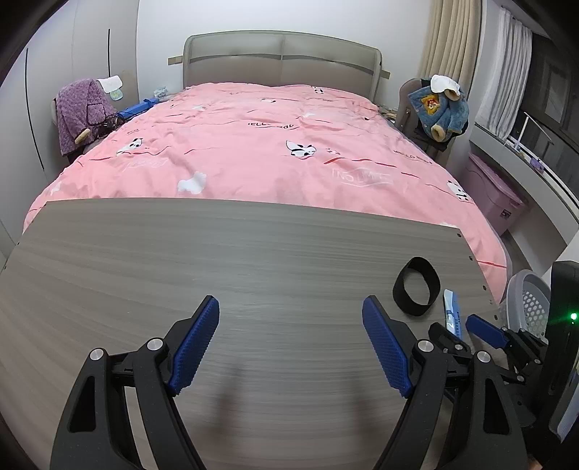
### Is the camera closer to the spot at (325, 128) than to the spot at (339, 171)?
(A) No
(B) Yes
(A)

### Camera-to-spot at (425, 314) range?
(A) 18 cm
(B) 9 cm
(C) 37 cm
(D) 4 cm
(A)

### For the spot at (140, 228) and the spot at (301, 328), how much farther from the camera is the first?
(A) 5 cm
(B) 3 cm
(A)

### Along the viewing direction, how far away is the spot at (333, 103)?
(A) 120 cm
(B) 44 cm
(C) 199 cm
(D) 72 cm
(A)

### Estimate how far from the lens the spot at (287, 186) is.
(A) 58 cm
(B) 29 cm
(C) 41 cm
(C)

